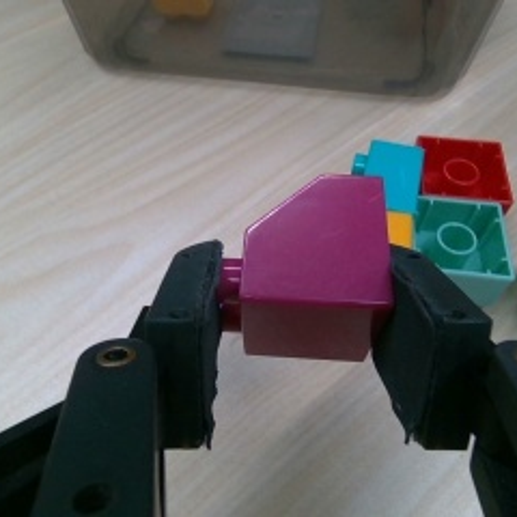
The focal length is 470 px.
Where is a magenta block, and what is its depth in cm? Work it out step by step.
Position in the image: (315, 272)
Edges: (242, 268), (388, 268)
Size in pixels = 388 − 242 = 146 px
True size ≈ 2.8 cm
Distance = focal length × true size ÷ size in pixels = 470 × 2.8 ÷ 146 = 9.0 cm
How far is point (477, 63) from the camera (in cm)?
24.6
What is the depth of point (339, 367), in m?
0.156
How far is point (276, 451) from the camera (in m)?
0.142
